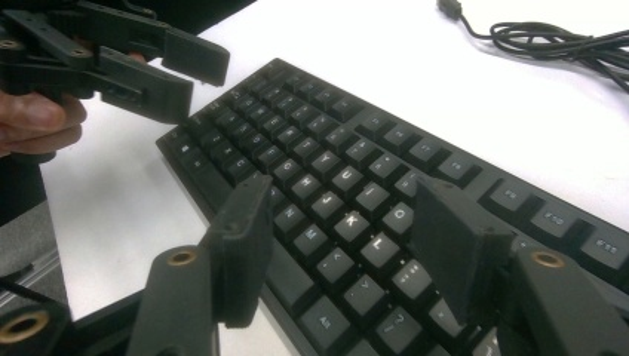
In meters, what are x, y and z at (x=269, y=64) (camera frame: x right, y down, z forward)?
(-0.039, -0.099, 0.280)

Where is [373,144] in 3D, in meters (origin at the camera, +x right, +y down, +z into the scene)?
(0.034, -0.019, 0.188)

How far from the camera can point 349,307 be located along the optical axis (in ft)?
0.445

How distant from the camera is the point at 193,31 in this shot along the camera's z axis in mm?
467

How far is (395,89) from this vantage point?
251 mm

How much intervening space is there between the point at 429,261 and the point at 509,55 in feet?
0.738

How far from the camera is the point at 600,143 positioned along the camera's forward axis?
178 millimetres

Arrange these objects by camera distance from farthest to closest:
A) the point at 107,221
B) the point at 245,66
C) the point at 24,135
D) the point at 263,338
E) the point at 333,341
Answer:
the point at 245,66
the point at 107,221
the point at 24,135
the point at 263,338
the point at 333,341

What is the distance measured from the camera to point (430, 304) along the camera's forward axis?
0.128m

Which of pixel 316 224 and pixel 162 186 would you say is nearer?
pixel 316 224

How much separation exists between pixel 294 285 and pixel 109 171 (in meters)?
0.213

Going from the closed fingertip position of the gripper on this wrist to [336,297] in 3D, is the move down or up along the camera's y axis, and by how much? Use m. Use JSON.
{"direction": "down", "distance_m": 0.046}

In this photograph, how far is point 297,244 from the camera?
0.524ft

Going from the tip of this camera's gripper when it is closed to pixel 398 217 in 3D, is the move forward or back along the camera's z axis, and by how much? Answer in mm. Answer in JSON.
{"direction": "forward", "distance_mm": 42}

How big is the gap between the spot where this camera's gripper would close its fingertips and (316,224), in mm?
62

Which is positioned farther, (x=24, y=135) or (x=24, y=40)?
(x=24, y=135)

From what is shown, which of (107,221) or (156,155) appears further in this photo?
(156,155)

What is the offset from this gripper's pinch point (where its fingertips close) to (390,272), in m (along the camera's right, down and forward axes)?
(0.025, 0.035, 0.029)

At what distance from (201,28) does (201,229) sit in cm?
37.3

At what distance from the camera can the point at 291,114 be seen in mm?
224

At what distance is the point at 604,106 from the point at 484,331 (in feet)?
0.554

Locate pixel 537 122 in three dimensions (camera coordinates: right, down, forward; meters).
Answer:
(0.138, -0.034, 0.197)

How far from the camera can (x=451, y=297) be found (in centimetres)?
7.9

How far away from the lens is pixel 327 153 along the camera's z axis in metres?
0.192

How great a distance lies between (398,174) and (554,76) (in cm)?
14.3

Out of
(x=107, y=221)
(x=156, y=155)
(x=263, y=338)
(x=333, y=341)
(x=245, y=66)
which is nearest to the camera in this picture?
(x=333, y=341)

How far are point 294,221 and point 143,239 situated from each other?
0.115 meters
